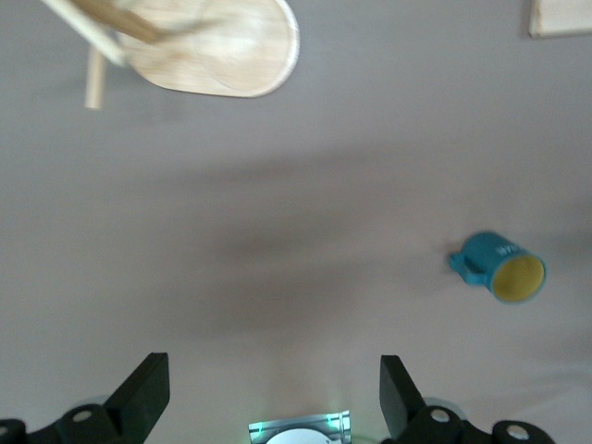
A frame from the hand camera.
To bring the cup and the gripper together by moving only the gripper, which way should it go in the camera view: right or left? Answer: Right
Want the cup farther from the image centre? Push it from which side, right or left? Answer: Left
